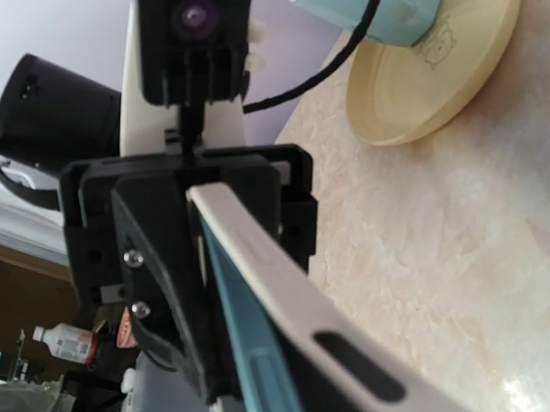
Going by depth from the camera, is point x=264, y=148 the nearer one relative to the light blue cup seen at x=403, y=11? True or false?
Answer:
true
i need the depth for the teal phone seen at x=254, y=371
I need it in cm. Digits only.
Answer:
7.7
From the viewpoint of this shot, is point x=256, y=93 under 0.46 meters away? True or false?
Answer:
false
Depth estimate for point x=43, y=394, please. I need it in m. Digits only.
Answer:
2.656
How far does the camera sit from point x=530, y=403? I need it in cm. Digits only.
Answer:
20.7
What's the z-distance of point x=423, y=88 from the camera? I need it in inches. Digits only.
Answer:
14.7
